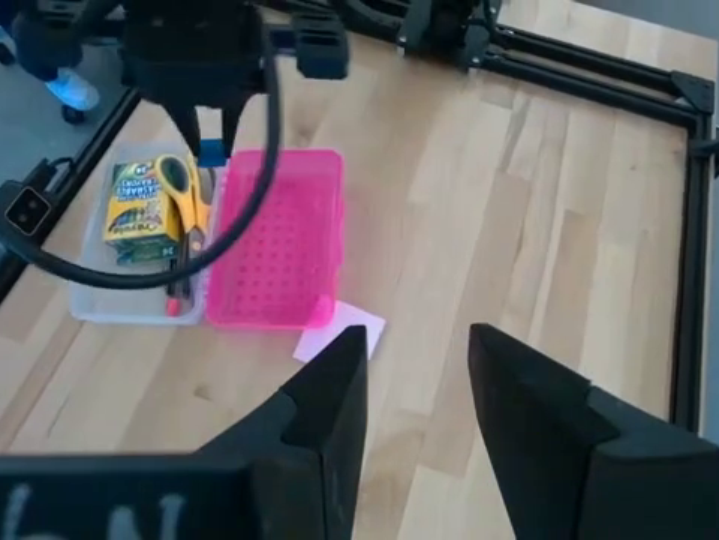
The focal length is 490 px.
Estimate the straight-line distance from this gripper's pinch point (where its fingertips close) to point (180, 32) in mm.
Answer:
196

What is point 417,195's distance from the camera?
59.8 cm

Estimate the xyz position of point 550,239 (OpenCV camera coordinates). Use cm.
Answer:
(23.3, -3.7, 57.8)

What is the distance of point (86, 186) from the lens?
592mm

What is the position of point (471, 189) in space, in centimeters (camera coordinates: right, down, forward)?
(14.1, -10.1, 60.3)

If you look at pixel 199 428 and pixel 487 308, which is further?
pixel 487 308

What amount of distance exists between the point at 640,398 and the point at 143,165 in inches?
24.00

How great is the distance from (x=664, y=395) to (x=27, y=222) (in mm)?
716

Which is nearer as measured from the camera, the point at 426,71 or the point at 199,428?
the point at 199,428

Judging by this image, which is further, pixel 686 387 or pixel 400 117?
pixel 400 117

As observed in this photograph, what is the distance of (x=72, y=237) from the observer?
56.4 cm

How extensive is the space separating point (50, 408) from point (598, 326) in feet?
1.91

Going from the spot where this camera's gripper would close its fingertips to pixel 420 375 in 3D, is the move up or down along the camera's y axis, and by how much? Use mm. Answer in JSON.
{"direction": "down", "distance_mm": 93}

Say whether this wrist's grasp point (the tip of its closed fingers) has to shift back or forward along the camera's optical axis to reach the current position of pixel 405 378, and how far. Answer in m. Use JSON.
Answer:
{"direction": "forward", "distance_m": 0.397}

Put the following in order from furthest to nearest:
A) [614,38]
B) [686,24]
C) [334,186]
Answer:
[686,24], [614,38], [334,186]

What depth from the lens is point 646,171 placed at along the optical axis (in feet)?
2.04

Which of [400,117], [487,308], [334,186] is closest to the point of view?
[487,308]

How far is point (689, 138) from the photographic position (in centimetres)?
64.3

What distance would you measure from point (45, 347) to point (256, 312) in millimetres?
219

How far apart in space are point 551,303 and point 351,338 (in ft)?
1.64

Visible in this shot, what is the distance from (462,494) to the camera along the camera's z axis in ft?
1.51

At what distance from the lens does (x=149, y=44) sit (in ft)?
0.74

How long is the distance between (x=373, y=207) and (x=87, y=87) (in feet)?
4.73

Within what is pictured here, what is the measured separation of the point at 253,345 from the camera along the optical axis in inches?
20.31

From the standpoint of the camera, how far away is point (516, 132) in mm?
643

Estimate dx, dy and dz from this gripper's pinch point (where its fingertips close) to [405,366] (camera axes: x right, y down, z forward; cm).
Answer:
(3.4, 8.4, 40.2)

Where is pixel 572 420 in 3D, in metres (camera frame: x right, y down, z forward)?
(0.029, 0.020, 0.064)
